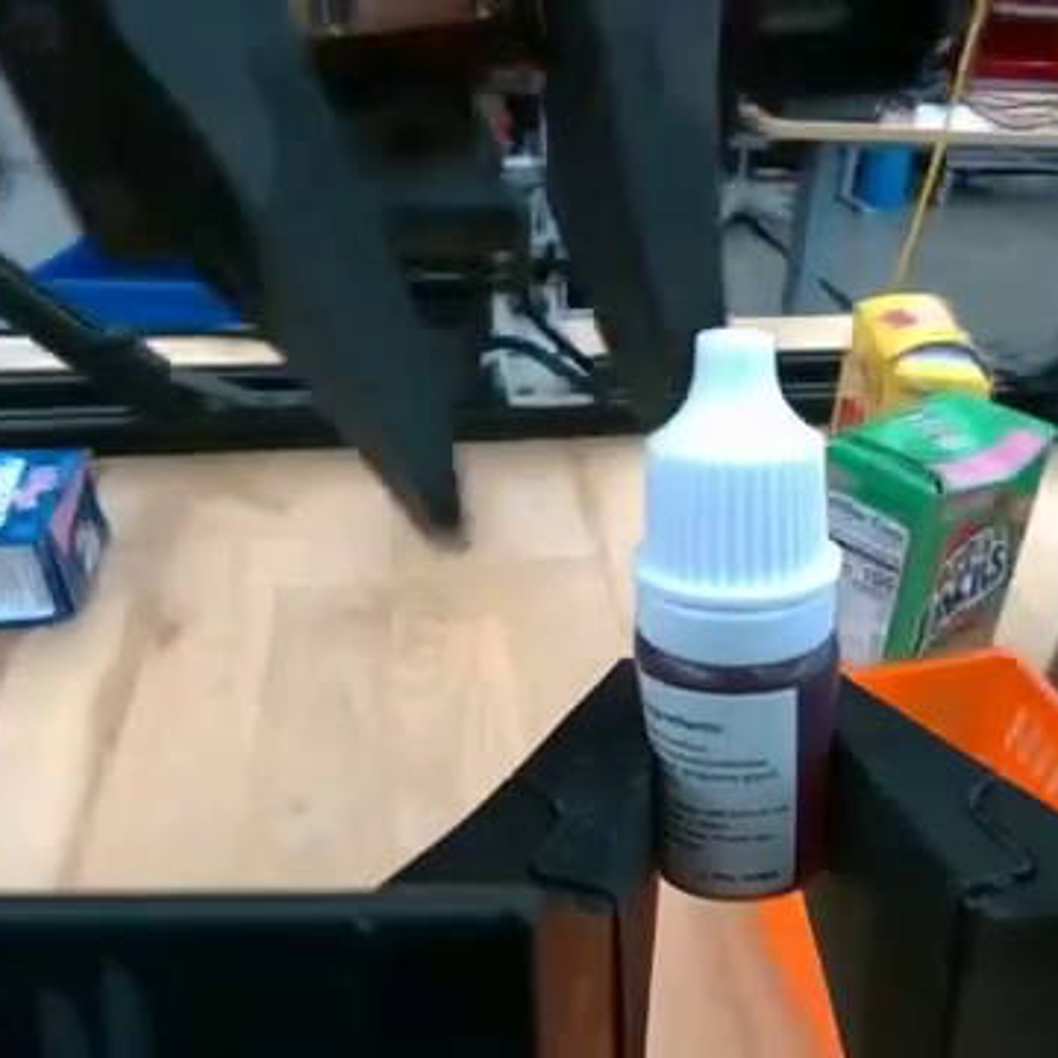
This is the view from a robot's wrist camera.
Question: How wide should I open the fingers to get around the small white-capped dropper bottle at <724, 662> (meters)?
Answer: 0.017 m

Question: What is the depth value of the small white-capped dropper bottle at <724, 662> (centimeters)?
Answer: 7.7 cm

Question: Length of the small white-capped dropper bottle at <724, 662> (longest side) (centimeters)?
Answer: 4.9 cm

